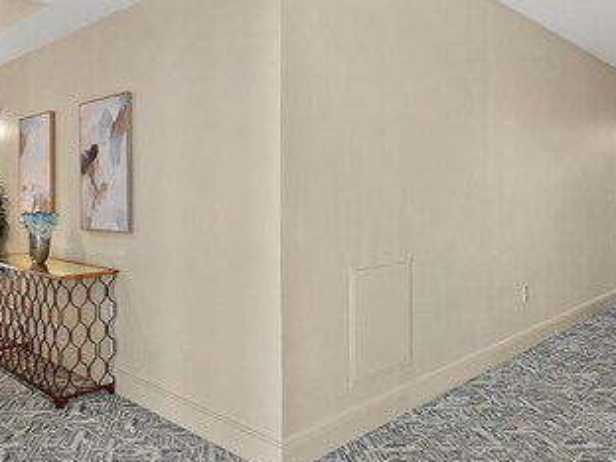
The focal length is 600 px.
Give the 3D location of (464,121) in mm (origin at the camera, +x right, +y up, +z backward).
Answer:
(1072, 786, -4428)

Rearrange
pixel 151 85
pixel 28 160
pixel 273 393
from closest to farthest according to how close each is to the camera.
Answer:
pixel 273 393 < pixel 151 85 < pixel 28 160

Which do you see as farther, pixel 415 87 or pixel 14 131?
pixel 14 131

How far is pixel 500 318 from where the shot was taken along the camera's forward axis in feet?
16.2

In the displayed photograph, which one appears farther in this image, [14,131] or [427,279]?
[14,131]

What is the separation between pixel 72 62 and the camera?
14.1ft

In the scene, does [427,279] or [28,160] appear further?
[28,160]

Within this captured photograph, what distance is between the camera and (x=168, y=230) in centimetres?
349

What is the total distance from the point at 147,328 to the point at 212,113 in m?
1.43

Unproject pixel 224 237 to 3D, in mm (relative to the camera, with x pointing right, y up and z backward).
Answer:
(-463, -33, -3173)

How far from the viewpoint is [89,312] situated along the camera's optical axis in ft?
13.4

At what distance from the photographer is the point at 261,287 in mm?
3007

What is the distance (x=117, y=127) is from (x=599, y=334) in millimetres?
4710

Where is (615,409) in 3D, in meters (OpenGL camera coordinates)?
(1.82, -1.08, -4.08)

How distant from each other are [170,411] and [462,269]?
2.23 metres

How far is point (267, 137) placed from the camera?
2.94m

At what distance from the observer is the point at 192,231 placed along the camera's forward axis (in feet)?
11.0

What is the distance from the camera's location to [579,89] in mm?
6514

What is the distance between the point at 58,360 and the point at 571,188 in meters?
5.00

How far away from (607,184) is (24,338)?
6375mm

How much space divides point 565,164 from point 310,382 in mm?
4103

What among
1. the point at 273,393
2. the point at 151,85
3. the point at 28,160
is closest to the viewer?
the point at 273,393

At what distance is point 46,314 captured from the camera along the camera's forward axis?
4.56 m
